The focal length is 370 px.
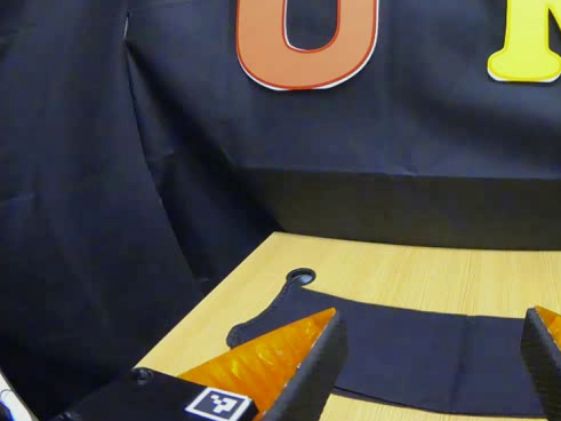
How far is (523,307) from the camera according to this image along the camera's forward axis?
1.425 ft

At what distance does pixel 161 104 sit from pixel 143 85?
7.2 centimetres

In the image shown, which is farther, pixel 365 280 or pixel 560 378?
pixel 365 280

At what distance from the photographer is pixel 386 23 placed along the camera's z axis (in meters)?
0.48

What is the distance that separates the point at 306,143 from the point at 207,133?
0.24 m

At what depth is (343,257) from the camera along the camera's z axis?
697 mm

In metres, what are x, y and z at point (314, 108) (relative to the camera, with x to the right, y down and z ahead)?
(0.052, -0.197, 0.610)

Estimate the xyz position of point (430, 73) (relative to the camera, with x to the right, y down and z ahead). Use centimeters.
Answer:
(21.3, -23.5, 48.0)

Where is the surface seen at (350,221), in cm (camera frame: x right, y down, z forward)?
(13.6, 2.4, 70.6)

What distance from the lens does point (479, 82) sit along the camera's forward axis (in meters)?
0.44

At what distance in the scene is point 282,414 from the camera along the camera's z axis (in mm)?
89

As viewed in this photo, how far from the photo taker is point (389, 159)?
57.9cm

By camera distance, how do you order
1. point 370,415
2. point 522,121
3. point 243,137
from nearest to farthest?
point 370,415, point 522,121, point 243,137

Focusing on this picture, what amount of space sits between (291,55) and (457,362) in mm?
594

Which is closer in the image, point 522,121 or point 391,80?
point 522,121

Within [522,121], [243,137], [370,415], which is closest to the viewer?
[370,415]

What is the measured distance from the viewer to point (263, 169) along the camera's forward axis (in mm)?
726

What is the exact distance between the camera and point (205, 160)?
81.6cm

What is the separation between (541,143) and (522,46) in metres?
0.17

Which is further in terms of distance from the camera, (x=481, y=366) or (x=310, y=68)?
(x=310, y=68)

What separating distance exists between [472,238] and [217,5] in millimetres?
722

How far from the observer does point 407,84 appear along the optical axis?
0.51m

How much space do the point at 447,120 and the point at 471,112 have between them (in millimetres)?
41
